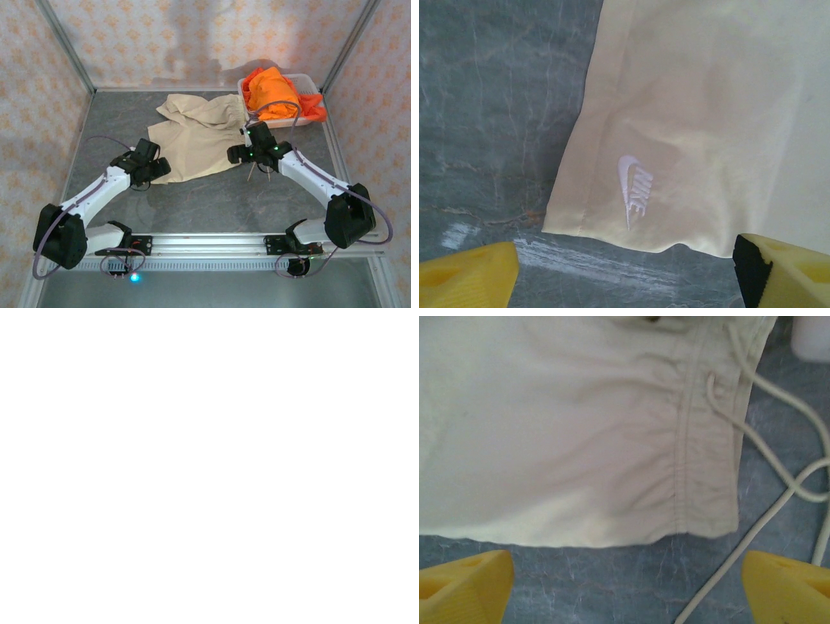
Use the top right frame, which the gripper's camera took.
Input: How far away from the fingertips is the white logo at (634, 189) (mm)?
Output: about 69 mm
